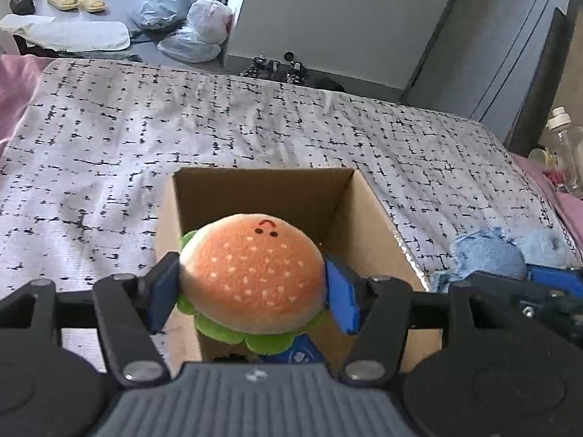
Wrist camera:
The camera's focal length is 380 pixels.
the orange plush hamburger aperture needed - 5.2 centimeters.
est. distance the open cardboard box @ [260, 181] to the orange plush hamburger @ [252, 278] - 17.3 centimeters.
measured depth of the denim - 16.2 centimeters.
